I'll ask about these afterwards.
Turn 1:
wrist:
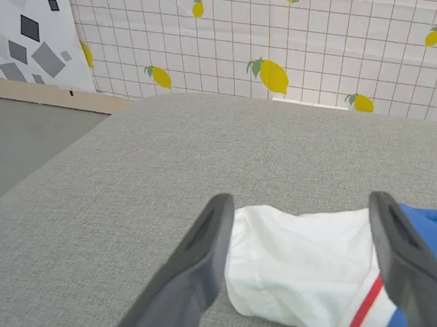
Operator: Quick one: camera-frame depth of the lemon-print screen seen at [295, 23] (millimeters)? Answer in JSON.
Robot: {"result_mm": 810}
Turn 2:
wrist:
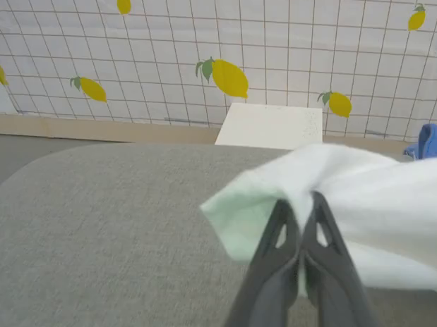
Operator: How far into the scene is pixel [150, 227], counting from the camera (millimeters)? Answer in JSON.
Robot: {"result_mm": 249}
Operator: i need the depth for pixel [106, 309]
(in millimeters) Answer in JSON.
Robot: {"result_mm": 203}
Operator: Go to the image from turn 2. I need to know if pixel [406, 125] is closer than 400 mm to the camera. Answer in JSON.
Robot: {"result": false}
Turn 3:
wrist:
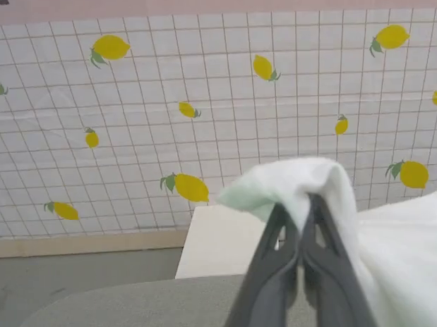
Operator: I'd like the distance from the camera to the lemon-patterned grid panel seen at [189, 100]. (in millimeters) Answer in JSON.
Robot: {"result_mm": 765}
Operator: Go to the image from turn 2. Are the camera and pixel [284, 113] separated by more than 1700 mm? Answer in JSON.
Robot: {"result": false}
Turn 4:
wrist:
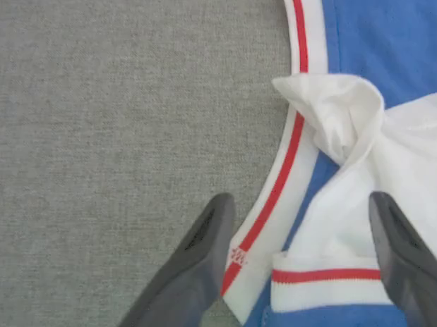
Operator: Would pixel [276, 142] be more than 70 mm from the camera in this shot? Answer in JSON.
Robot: {"result": true}
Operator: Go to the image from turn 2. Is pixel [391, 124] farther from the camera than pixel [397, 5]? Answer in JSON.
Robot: {"result": true}
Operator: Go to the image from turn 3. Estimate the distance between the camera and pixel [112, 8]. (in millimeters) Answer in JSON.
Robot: {"result_mm": 695}
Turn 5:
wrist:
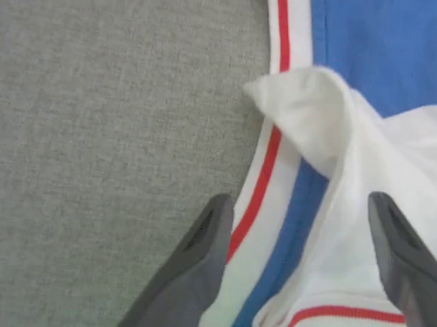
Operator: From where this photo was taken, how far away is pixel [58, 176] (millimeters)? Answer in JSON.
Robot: {"result_mm": 136}
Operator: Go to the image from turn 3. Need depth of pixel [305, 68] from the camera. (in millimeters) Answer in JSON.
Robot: {"result_mm": 704}
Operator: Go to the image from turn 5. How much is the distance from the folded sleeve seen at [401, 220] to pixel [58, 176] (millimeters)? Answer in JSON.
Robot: {"result_mm": 117}
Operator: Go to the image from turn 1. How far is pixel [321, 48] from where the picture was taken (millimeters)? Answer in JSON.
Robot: {"result_mm": 820}
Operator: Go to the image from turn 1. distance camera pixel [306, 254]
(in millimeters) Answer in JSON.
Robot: {"result_mm": 188}
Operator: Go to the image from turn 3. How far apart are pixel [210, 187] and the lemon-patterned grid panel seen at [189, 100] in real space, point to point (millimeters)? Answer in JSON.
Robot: {"result_mm": 216}
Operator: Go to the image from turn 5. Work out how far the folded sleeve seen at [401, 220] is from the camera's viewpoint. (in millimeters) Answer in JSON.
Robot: {"result_mm": 87}
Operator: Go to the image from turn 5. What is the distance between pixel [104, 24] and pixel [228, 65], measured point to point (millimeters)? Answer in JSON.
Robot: {"result_mm": 51}
